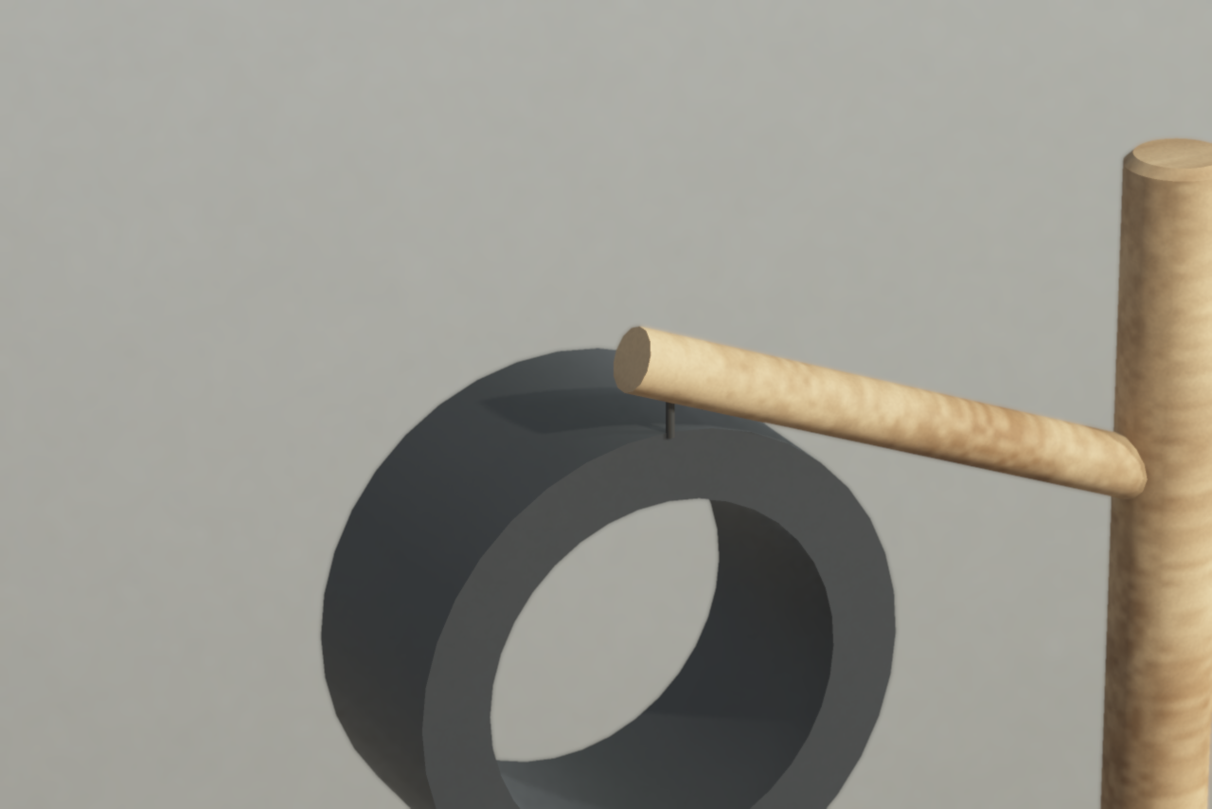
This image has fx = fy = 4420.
Between the spot at pixel column 1088, row 449 and the spot at pixel column 1096, row 356, the more distant from the lens is the spot at pixel column 1096, row 356.
Between the spot at pixel column 697, row 27 and the spot at pixel column 427, row 656, the more distant from the lens is the spot at pixel column 697, row 27.
The range from the camera to the spot at pixel column 915, row 557 is 3.29 metres.
